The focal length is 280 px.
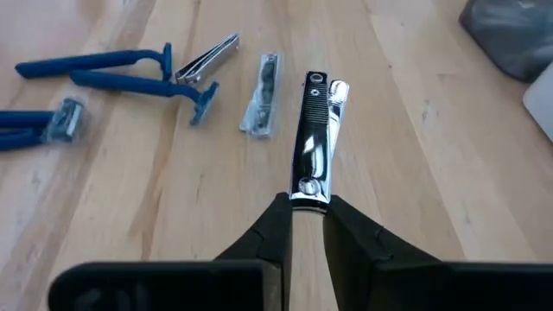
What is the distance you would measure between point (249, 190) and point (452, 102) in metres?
0.201

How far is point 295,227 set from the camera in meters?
0.172

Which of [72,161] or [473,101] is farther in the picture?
[473,101]

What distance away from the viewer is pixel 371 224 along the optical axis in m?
0.079

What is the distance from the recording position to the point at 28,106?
20.3cm

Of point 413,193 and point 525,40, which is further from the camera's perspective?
point 525,40

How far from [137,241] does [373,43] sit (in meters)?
0.278

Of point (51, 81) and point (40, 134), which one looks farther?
point (51, 81)

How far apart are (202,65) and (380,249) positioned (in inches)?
8.55

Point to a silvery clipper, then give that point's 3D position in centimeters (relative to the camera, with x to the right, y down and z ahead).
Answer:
[312,137], at (1.4, -0.8, 11.2)

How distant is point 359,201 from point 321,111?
0.295 ft

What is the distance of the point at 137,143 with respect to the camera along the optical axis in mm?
195

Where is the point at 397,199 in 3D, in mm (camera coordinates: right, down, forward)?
(81, 29, 190)

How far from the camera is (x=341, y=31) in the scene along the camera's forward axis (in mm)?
298

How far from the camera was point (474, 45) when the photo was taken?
0.308 metres

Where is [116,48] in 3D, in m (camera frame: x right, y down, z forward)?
(-0.144, -0.097, 0.248)

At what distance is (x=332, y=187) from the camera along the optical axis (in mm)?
190

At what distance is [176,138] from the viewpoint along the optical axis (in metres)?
0.200
